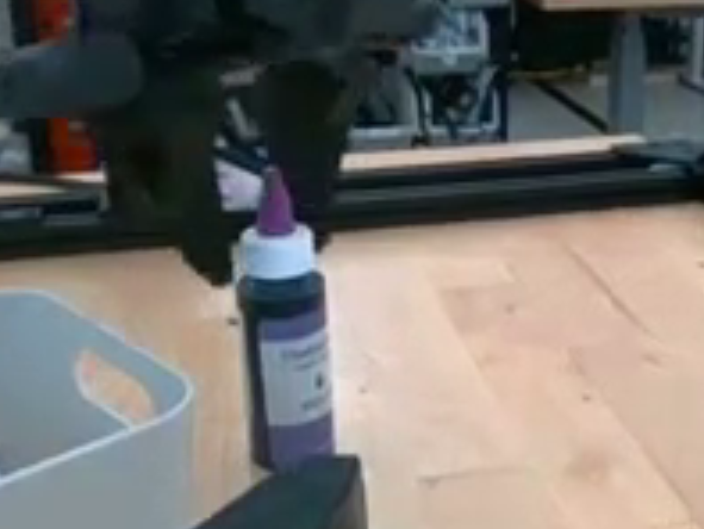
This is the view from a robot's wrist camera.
Of point (226, 66) and point (469, 266), the shallower in depth is point (226, 66).
Along the camera's viewing axis, point (680, 355) is 54.2 cm out.
The depth at point (609, 30) is 227.3 cm.
